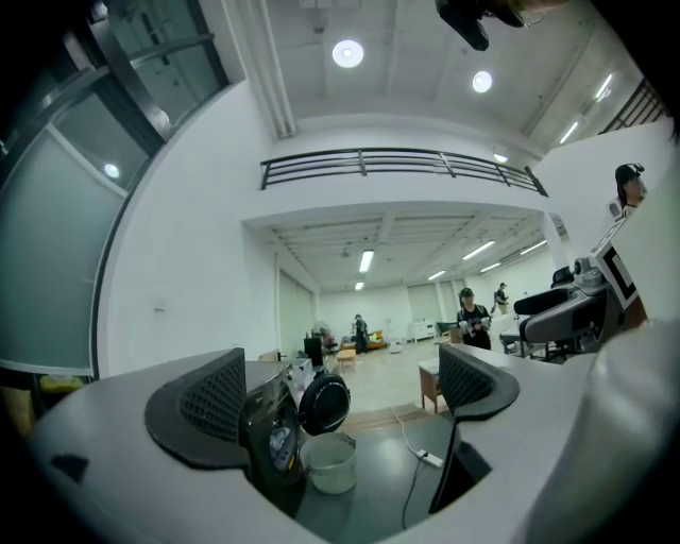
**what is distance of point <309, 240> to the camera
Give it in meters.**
Approximately 3.104 meters

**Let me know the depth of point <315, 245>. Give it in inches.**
Approximately 132.1 inches

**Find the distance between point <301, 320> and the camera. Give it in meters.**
Approximately 4.436 meters

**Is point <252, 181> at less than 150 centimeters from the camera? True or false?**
False

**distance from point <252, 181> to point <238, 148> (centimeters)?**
Approximately 54.3 centimeters

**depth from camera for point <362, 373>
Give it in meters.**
Approximately 3.673 meters

